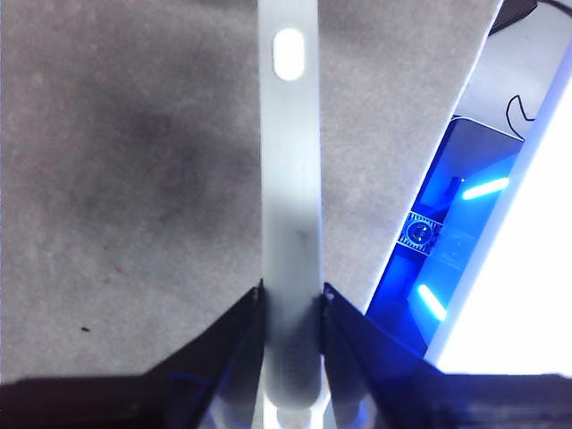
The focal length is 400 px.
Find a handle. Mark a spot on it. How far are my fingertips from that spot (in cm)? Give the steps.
Where the fingertips would meet: pixel (292, 297), depth ≈ 13.3 cm
Handle: pixel (290, 179), depth ≈ 11.6 cm
Forward = object depth − fingertip depth = 11.6 − 13.3 = -1.7 cm
Right of the fingertips ≈ 0.0 cm
Down from the fingertips ≈ -3.7 cm
Distance = √(forward² + right² + down²) = √((-1.7)² + 0.0² + (-3.7)²) = 4.1 cm
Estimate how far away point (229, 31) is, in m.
0.246
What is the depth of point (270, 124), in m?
0.116
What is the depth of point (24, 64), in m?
0.253
